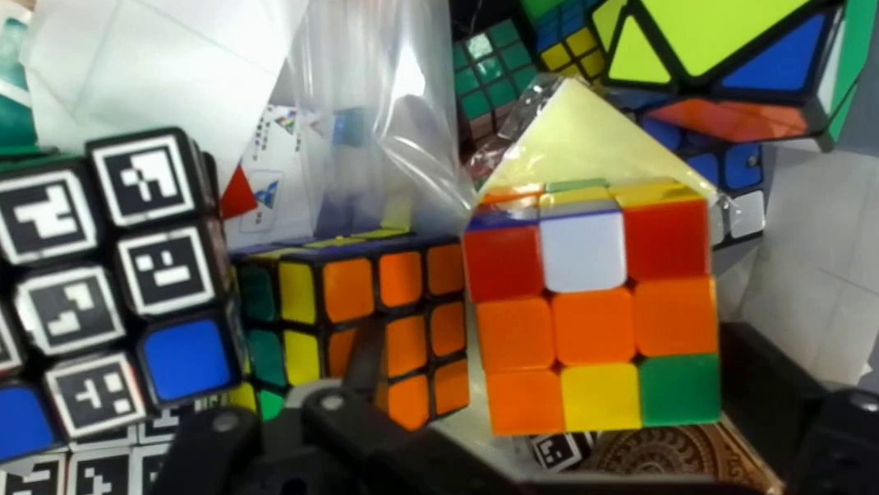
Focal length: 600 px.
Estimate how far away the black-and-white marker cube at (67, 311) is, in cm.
11.0
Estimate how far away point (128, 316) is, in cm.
11.6
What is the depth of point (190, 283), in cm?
11.7
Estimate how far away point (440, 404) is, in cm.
17.3
